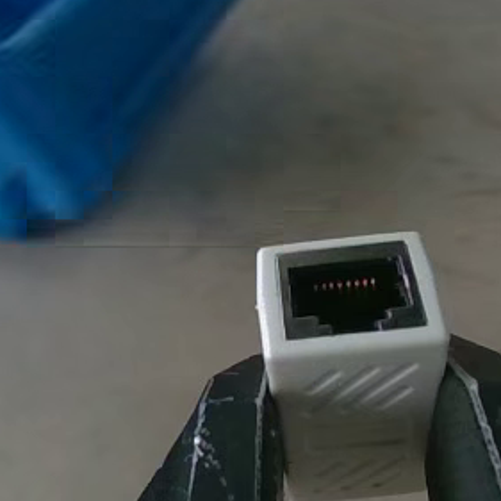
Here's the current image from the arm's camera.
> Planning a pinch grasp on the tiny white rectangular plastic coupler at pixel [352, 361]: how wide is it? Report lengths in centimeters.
2.0 cm
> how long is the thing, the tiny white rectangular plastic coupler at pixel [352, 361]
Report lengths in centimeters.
3.4 cm
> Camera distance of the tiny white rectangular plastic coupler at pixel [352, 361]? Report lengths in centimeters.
7.9 cm
